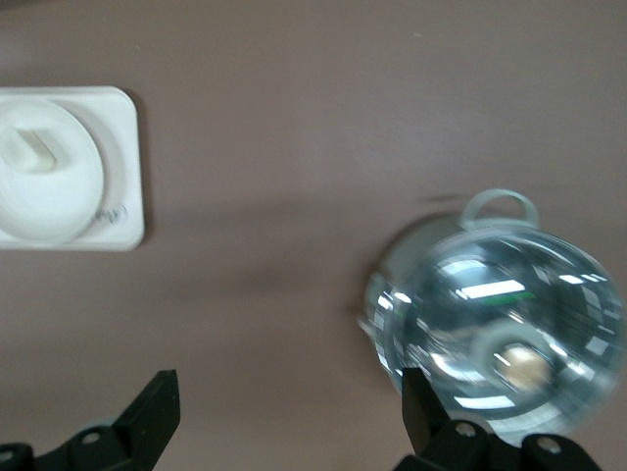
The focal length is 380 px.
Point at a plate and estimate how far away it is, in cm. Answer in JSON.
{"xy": [49, 206], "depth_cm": 54.1}
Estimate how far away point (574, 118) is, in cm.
47.2
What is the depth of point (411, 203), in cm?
50.6
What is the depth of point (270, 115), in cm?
50.0
